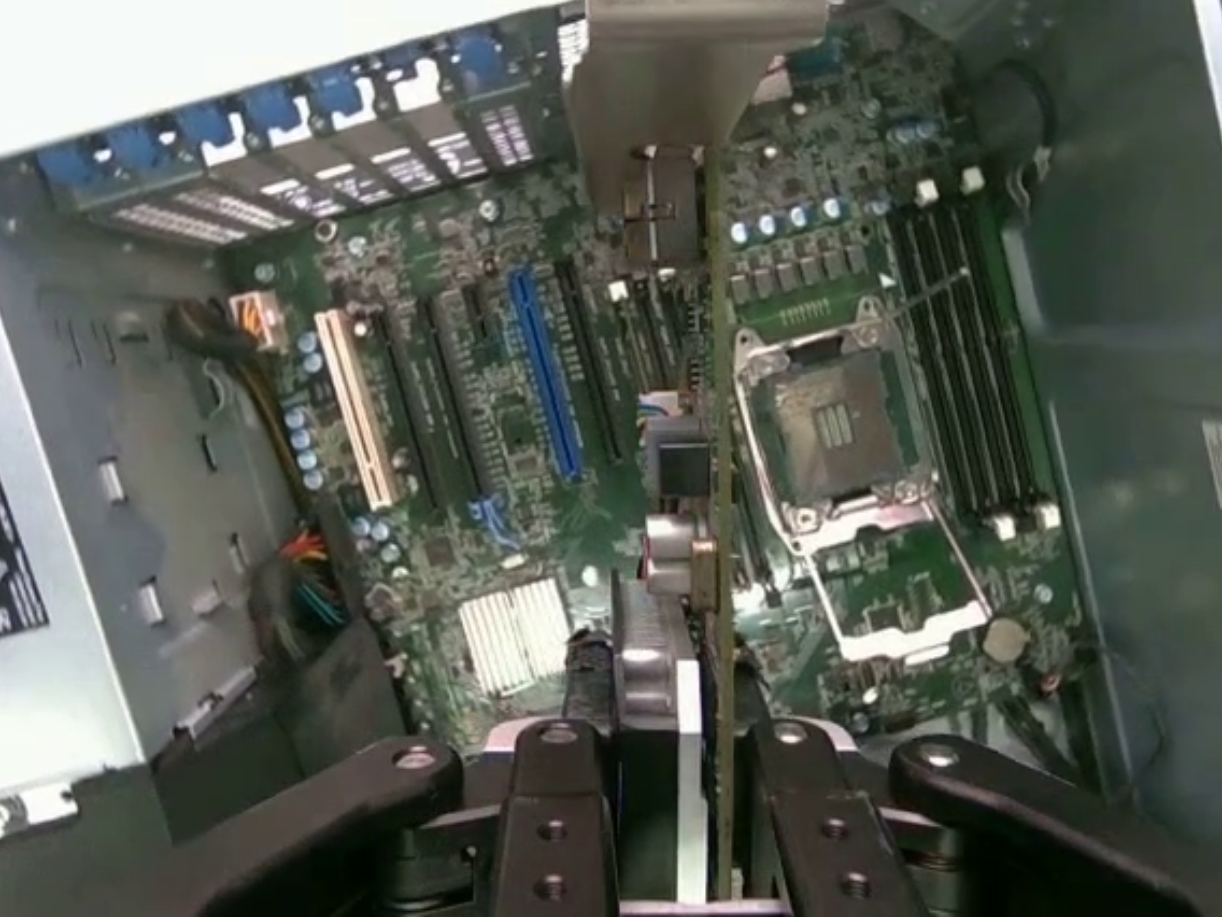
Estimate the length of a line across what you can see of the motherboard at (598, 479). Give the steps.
Physical size ≈ 30.9 cm
Edges: (356, 570), (1017, 322)
Size in the image = √((1017 - 356)² + (570 - 322)²) = 706 px
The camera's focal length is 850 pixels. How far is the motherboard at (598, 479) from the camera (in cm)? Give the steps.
Distance = focal length · physical size / size in the image = 850 · 30.9 / 706 = 37.2 cm
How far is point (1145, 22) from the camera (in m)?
0.238
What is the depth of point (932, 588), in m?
0.378
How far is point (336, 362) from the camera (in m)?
0.354
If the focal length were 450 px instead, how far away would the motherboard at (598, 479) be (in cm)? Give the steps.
Distance = focal length · physical size / size in the image = 450 · 30.9 / 706 = 19.7 cm
